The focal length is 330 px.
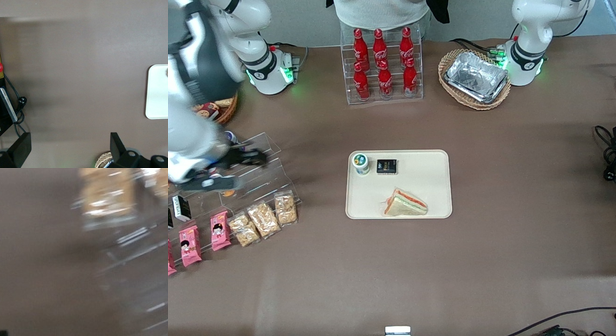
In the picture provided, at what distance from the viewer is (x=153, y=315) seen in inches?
20.70

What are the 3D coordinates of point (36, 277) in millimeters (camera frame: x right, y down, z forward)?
(-70, 38, 526)

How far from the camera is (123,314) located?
531 millimetres

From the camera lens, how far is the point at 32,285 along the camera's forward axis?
1.742ft

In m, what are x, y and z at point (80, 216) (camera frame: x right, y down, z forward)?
(-0.004, -0.052, 0.484)

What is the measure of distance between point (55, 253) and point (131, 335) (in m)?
0.180

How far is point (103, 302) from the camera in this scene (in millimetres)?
528

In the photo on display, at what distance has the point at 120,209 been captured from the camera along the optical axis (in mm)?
414

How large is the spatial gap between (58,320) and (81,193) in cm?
20.7

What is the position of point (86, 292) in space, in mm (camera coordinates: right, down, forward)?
(5, 62, 525)

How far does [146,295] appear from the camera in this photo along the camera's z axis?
0.515 m

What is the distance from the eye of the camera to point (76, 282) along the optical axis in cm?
52.1

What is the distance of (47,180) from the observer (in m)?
0.472

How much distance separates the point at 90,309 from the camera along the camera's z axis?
1.754 ft
